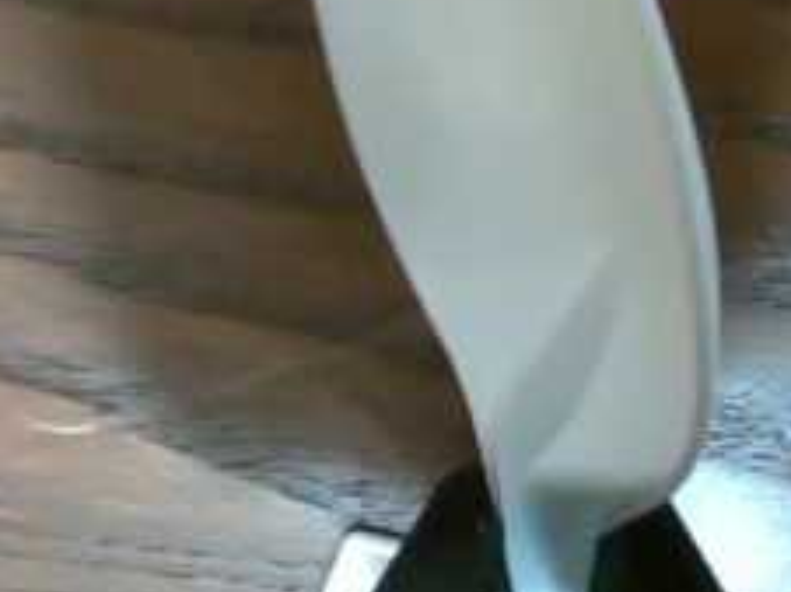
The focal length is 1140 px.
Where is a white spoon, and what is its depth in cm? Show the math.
Pixel: (516, 113)
Endpoints: (374, 192), (683, 99)
Size in pixels = √((683 − 374)² + (192 − 99)²) = 323 px
Physical size ≈ 2.4 cm
Depth = focal length × physical size ÷ size in pixels = 1140 × 2.4 ÷ 323 = 8.5 cm
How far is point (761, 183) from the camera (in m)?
0.088
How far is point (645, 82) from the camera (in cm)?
7.5
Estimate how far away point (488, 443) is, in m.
0.091
